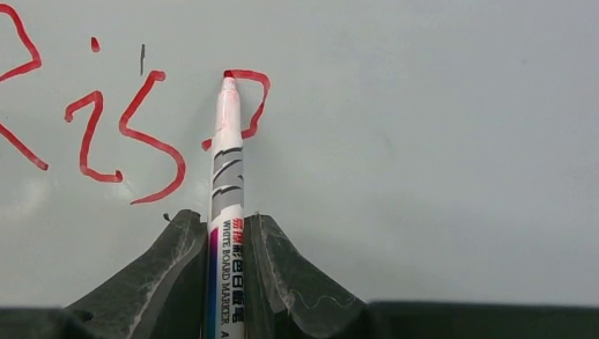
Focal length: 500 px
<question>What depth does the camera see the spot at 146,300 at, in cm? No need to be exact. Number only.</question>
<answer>8</answer>
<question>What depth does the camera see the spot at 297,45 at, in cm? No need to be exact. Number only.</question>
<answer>18</answer>
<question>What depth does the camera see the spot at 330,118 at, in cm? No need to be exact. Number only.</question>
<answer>19</answer>
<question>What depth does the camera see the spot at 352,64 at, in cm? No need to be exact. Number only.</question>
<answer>18</answer>
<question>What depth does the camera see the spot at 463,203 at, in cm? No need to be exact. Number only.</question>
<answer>21</answer>
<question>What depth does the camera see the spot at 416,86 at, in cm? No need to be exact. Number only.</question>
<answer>19</answer>
